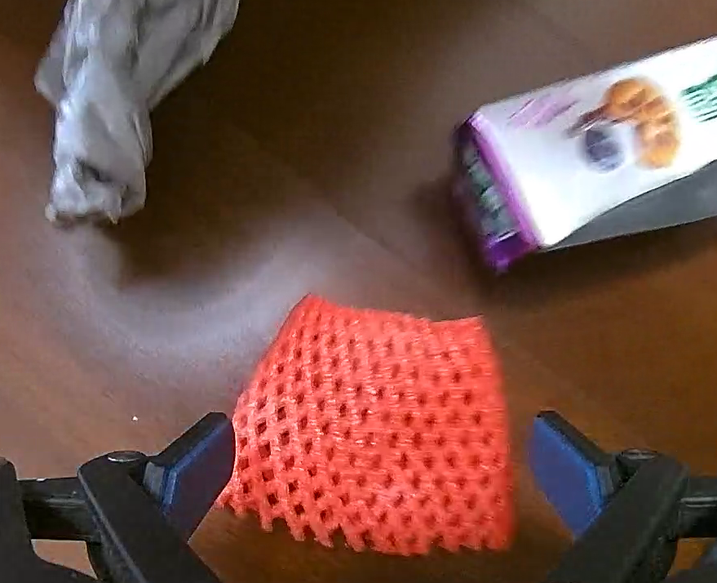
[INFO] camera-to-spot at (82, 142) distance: 179 mm
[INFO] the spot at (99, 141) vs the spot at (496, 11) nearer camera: the spot at (99, 141)
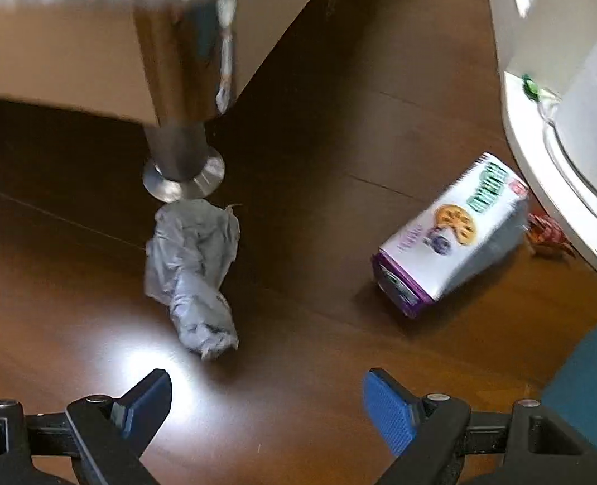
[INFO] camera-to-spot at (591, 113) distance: 360 mm
